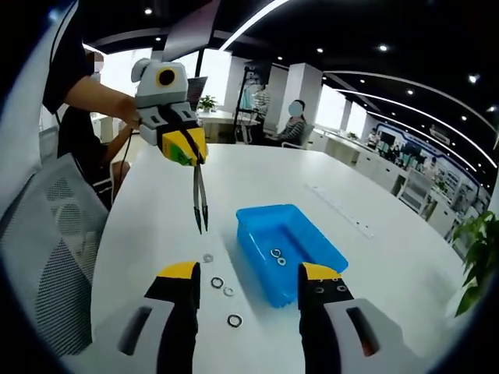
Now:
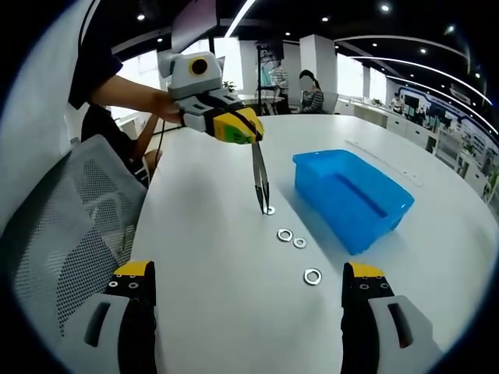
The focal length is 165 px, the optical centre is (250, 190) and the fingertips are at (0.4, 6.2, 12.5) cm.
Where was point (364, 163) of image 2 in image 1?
[307, 221]
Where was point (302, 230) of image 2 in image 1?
[233, 280]
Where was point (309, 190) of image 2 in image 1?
[246, 245]
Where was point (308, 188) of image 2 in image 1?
[246, 243]
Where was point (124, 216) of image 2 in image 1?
[86, 234]
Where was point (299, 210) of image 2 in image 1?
[235, 261]
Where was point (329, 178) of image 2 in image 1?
[271, 231]
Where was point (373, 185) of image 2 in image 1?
[312, 242]
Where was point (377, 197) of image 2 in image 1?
[314, 254]
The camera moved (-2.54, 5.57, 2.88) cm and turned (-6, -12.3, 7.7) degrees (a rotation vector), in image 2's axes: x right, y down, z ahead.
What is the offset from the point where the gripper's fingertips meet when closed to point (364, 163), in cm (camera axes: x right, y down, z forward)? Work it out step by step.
In image 1: (307, 221)
Lens distortion: too large to triangulate
Estimated depth ≈ 22.7 cm
Right of the camera ≈ 19.2 cm
Down from the camera ≈ -4.6 cm
From the fingertips = (right, down, depth) - fingertips = (19.2, -4.6, 22.7) - (0.4, 6.2, 12.5) = (18.8, -10.8, 10.2) cm
Would the fingertips close on that exact spot? no
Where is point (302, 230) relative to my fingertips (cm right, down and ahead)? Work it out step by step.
In image 1: (233, 280)
Lens distortion: too large to triangulate
Estimated depth ≈ 19.3 cm
Right of the camera ≈ 6.4 cm
Down from the camera ≈ 4.9 cm
From the fingertips = (right, down, depth) - fingertips = (6.4, 4.9, 19.3) - (0.4, 6.2, 12.5) = (6.0, -1.3, 6.8) cm
Would the fingertips close on that exact spot? no
